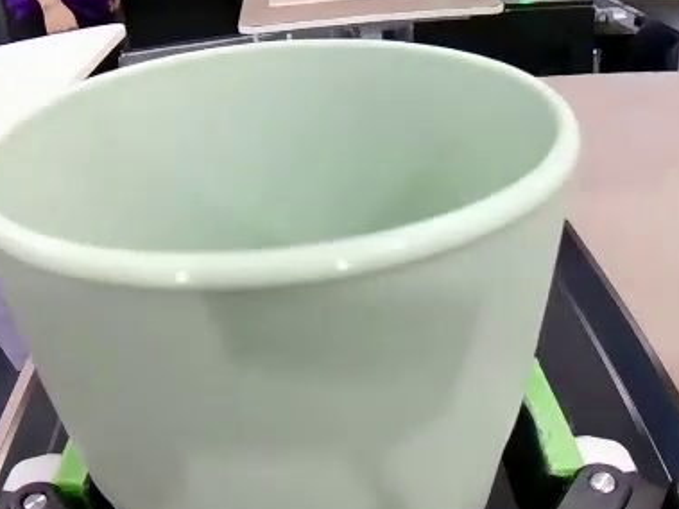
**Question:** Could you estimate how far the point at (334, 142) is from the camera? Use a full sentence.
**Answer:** From the viewpoint of this photo, the point at (334, 142) is 13.0 cm away.

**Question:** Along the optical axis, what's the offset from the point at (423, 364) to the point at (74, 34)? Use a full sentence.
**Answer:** From the viewpoint, the point at (74, 34) is farther than the point at (423, 364) by approximately 93.8 cm.

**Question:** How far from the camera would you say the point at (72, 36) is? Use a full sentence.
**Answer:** The z-distance from the camera to the point at (72, 36) is 98.5 cm.

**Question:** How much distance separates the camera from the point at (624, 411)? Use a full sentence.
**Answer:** The point at (624, 411) has a depth from the camera of 24.0 cm.

